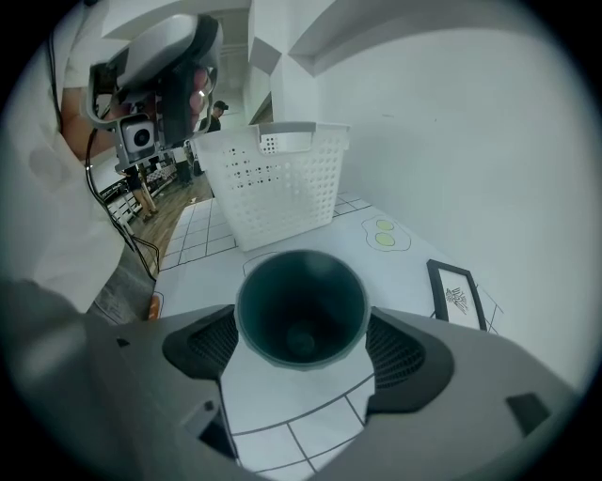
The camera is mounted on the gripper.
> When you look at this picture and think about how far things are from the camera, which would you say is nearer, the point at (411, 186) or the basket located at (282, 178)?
basket located at (282, 178)
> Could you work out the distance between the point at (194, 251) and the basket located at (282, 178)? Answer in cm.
26.8
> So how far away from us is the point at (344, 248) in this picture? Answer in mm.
293
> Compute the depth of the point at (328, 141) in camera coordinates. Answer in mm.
208
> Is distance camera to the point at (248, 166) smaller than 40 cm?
yes
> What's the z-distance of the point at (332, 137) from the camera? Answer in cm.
20.5
